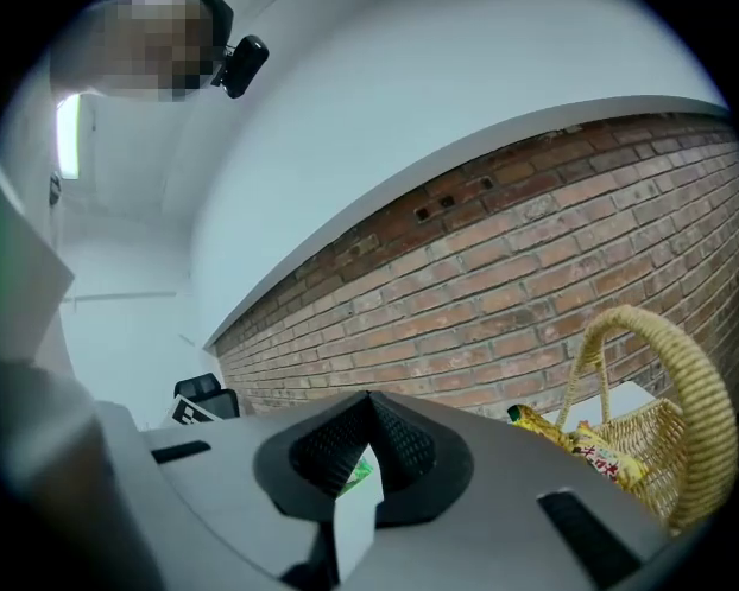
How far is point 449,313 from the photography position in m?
0.444

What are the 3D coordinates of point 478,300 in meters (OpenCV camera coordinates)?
(0.270, 0.012, 0.407)

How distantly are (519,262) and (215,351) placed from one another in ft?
8.051

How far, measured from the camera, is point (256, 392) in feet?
3.435

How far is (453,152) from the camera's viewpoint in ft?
1.064

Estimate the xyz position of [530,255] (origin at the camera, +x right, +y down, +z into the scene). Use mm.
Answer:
(382, -98, 340)

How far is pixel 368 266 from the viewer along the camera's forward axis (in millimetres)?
564

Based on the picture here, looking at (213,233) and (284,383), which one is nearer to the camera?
(284,383)

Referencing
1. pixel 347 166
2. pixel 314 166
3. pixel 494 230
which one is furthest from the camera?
pixel 314 166

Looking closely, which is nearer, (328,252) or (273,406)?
(328,252)

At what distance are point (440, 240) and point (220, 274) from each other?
122.9 cm

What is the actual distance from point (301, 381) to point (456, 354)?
0.685 meters

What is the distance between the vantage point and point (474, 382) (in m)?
0.404

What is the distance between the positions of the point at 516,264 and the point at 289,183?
0.742 metres

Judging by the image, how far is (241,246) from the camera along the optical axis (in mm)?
758

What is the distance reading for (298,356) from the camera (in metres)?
0.759

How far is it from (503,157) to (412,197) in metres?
0.281

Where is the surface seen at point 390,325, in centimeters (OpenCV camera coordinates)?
(6.2, 9.1, 53.1)

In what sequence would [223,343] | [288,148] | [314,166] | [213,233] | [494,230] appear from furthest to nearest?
[223,343], [213,233], [288,148], [314,166], [494,230]

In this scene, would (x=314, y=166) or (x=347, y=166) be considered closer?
(x=347, y=166)

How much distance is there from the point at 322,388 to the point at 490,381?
24.21 inches

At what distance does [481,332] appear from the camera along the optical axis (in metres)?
0.401

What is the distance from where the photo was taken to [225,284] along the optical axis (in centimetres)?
89.9
